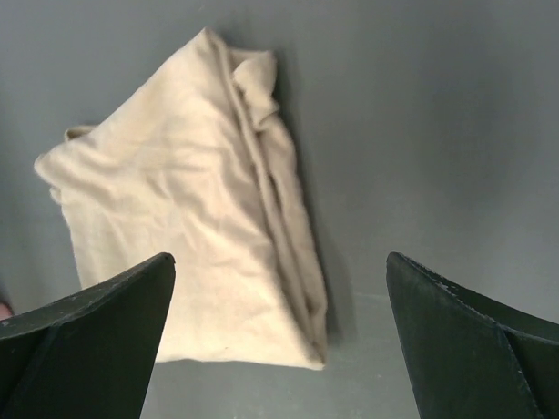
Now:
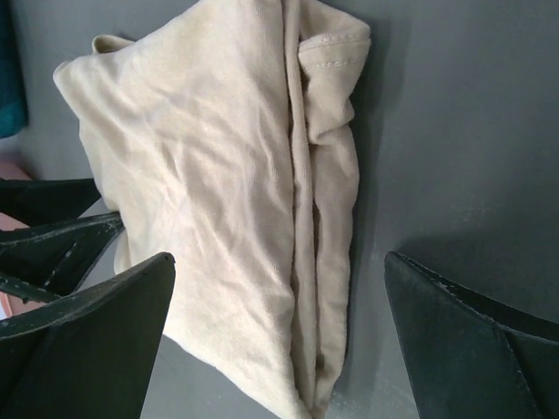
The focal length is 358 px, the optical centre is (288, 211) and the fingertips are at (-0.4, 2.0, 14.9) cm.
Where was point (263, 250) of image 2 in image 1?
[242, 215]
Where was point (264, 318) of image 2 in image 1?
[255, 267]
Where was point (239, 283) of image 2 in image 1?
[230, 258]
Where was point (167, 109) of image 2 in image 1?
[144, 152]
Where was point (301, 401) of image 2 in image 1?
[303, 333]
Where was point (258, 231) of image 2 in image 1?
[235, 202]
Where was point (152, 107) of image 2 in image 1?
[131, 155]
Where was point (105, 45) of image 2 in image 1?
[74, 135]
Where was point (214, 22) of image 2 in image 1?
[171, 78]
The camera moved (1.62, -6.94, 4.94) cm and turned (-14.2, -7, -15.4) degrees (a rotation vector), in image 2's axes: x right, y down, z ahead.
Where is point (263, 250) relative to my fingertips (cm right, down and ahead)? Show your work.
Same point in image 1: (242, 215)
Lens distortion: small
Without the rotation = (242, 215) rotated by (14.2, 7, 15.4) degrees = (298, 119)
Disparity in y = 119 - 250 = -131 px
Pixels from centre = 119 - 211 = -92 px
Depth = (focal length * move down - pixels from centre * move ahead) / disparity = (358 * (-6.94) - (-92) * 4.94) / (-131) = (-2484.52 - (-454.48)) / (-131) = -2030.04 / (-131) = 15.5 cm
Right of the camera = (x - centre x) * depth / focal length = (263 - 288) * 15.5 / 358 = -1.1 cm
Down from the camera = (y - centre y) * depth / focal length = (250 - 211) * 15.5 / 358 = 1.7 cm
From the fingertips = (right, down, depth) - fingertips = (-1.1, 1.7, 15.5) - (-0.4, 2.0, 14.9) = (-0.7, -0.3, 0.6) cm
Between the fingers? maybe
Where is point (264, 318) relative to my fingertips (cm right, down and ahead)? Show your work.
Same point in image 1: (255, 267)
Lens distortion: small
Without the rotation = (255, 267) rotated by (14.2, 7, 15.4) degrees = (297, 174)
Disparity in y = 174 - 318 = -144 px
Pixels from centre = 174 - 211 = -37 px
Depth = (focal length * move down - pixels from centre * move ahead) / disparity = (358 * (-6.94) - (-37) * 4.94) / (-144) = (-2484.52 - (-182.78)) / (-144) = -2301.74 / (-144) = 16.0 cm
Right of the camera = (x - centre x) * depth / focal length = (264 - 288) * 16.0 / 358 = -1.1 cm
Down from the camera = (y - centre y) * depth / focal length = (318 - 211) * 16.0 / 358 = 4.8 cm
From the fingertips = (right, down, depth) - fingertips = (-1.1, 4.8, 16.0) - (-0.4, 2.0, 14.9) = (-0.7, 2.8, 1.1) cm
Between the fingers? no
